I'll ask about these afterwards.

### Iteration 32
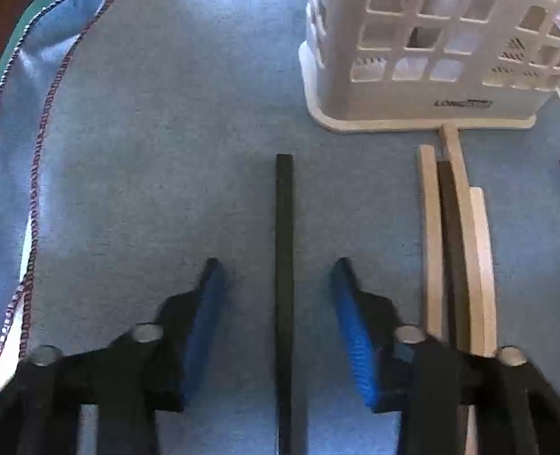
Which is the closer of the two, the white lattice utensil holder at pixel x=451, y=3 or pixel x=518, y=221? white lattice utensil holder at pixel x=451, y=3
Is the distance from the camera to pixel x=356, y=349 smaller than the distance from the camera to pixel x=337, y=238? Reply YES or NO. YES
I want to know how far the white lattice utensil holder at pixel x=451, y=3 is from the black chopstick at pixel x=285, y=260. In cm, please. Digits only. 10.8

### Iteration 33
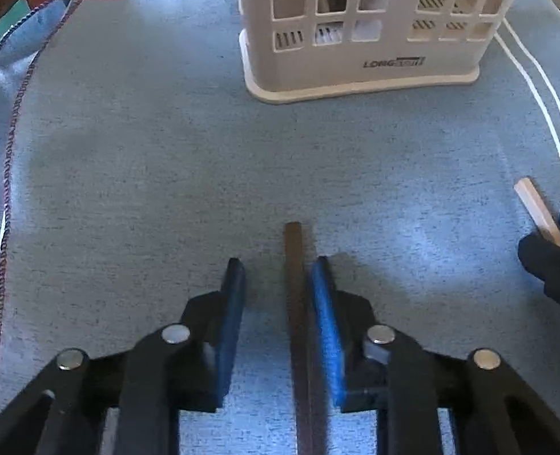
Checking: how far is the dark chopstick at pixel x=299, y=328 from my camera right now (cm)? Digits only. 12.3
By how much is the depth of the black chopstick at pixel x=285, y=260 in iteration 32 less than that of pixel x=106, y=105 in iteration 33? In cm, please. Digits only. 2.2
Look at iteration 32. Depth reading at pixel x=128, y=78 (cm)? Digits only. 14.4
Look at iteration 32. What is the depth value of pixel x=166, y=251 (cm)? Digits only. 12.5
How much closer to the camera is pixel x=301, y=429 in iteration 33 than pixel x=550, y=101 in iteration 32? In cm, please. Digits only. 4.9
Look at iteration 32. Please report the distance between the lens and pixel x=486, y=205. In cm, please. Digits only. 13.8
